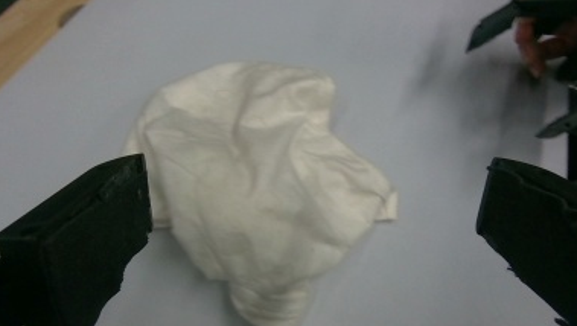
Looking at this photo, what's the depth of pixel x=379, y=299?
Pixel x=379, y=299 appears at a camera distance of 24.0cm.
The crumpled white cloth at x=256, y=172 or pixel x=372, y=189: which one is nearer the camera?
Comparing the crumpled white cloth at x=256, y=172 and pixel x=372, y=189, the smaller distance from the camera belongs to the crumpled white cloth at x=256, y=172.
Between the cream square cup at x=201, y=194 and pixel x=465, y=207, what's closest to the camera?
I can't see the cream square cup here.
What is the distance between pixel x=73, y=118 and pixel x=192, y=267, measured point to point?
The estimated distance from pixel x=192, y=267 to pixel x=73, y=118 is 17.4cm.
